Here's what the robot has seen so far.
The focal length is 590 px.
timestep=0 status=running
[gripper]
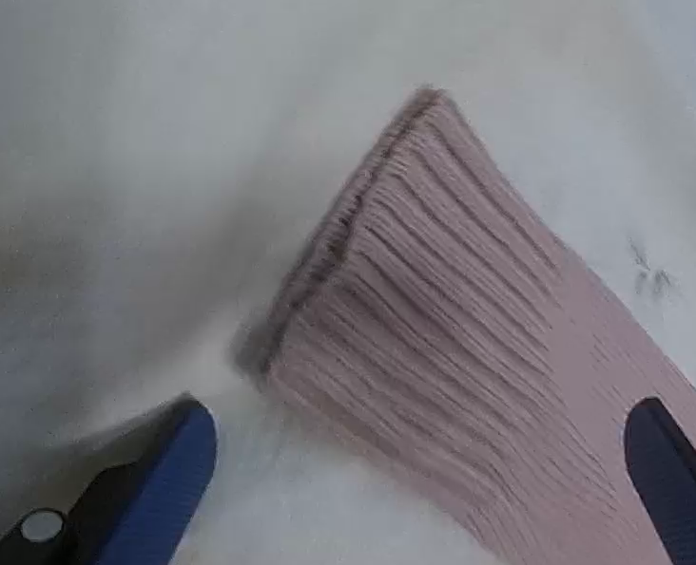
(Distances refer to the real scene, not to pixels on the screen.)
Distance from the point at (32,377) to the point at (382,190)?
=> That's roughly 9.3 cm.
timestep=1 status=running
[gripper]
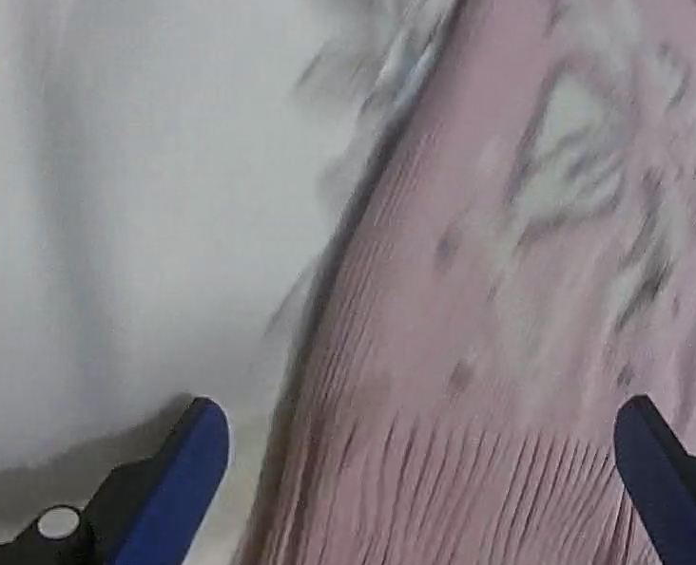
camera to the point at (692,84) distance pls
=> 29.4 cm from the camera.
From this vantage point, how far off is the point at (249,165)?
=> It's 12.4 cm away.
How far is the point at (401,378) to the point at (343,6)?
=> My estimate is 10.1 cm.
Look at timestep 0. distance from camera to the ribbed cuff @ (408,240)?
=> 14.9 cm, roughly.
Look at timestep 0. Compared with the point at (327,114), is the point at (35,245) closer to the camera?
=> yes
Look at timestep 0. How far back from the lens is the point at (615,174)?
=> I'd estimate 20.1 cm.
